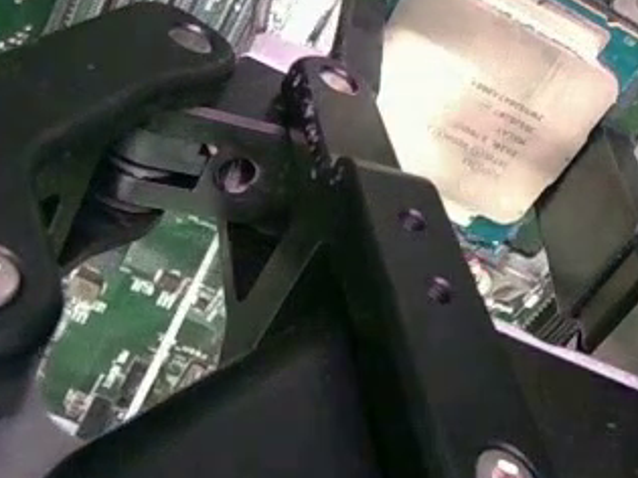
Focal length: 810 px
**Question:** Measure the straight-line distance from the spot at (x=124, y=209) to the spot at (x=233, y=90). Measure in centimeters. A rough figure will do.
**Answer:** 2 cm

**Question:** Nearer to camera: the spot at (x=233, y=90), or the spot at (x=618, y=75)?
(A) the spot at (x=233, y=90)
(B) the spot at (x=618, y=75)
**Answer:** A

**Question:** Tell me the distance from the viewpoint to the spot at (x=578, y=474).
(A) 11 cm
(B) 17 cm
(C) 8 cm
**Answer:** C

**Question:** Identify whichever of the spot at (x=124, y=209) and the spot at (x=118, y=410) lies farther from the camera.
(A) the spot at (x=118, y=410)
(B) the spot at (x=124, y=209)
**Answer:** A

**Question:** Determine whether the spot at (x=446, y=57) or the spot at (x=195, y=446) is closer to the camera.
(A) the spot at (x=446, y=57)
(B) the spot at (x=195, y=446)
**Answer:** B

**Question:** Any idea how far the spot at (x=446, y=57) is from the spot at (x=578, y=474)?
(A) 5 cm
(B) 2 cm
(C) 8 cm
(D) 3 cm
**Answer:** C

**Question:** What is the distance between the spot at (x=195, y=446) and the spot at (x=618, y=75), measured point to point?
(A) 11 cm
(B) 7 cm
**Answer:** A

